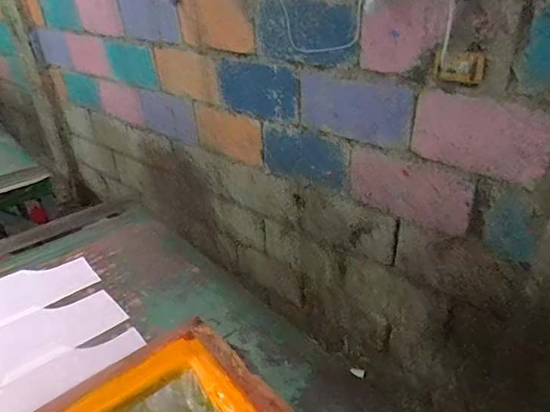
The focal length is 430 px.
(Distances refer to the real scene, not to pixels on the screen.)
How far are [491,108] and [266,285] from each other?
4.510 ft

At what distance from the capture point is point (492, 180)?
1093 mm

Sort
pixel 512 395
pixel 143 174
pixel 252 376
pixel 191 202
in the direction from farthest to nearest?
pixel 143 174
pixel 191 202
pixel 512 395
pixel 252 376

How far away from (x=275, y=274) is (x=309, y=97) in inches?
36.16

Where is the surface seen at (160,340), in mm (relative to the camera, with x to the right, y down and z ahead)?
(-200, 238, 773)

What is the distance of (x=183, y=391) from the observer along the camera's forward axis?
2.347ft

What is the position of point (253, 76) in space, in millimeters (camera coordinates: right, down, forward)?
(-76, -483, 1597)

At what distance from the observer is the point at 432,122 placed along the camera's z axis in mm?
1148

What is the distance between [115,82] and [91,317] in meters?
1.737

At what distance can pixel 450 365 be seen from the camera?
1.472 meters

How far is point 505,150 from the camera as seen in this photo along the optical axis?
1039mm

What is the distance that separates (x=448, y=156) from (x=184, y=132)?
1.309 meters

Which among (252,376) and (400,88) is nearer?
(252,376)

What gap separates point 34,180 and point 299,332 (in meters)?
1.270

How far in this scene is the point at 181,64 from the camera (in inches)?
73.74

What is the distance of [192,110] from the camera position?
1.956m

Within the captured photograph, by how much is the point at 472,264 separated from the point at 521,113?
47.3cm

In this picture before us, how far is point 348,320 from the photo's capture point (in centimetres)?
176.4

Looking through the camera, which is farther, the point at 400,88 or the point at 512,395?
the point at 512,395

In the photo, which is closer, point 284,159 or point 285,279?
point 284,159

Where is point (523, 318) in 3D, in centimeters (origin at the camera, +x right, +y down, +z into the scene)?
(73.9, 33.7, 121.9)

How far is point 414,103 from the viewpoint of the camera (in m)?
1.169

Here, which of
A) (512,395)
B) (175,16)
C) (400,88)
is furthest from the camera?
(175,16)
